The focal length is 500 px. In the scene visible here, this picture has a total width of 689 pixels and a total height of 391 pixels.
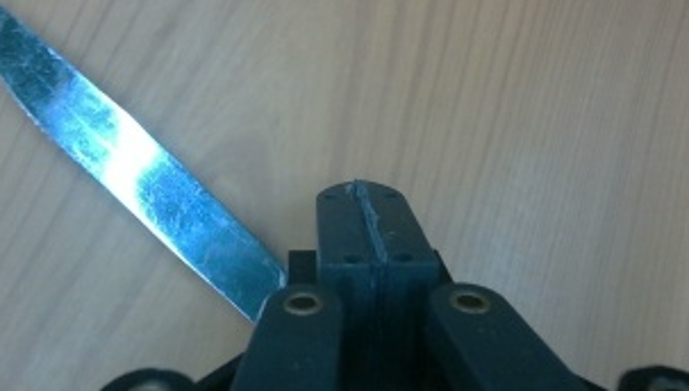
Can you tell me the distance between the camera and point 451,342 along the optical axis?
0.06 metres

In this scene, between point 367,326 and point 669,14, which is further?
point 669,14

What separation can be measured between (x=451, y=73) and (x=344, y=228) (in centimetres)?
6.7

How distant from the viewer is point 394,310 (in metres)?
0.08

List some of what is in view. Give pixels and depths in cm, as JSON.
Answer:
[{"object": "knife", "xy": [117, 160], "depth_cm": 11.1}]

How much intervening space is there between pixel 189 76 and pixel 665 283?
0.427ft

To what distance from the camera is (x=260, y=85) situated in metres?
0.12

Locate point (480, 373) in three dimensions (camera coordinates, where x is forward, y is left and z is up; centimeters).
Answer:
(5.8, -1.6, -2.0)

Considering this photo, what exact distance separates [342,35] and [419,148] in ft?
0.12

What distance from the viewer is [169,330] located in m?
0.11

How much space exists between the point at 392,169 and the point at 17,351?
9.5cm

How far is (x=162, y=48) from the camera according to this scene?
124 millimetres

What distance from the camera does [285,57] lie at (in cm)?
12.7

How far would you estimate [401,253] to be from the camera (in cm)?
7.7

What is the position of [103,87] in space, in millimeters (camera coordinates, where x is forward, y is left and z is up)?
(120, 60, 27)

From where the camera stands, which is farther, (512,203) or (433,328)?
(512,203)

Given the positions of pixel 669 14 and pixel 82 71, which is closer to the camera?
pixel 82 71

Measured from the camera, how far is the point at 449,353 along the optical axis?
6.4 centimetres
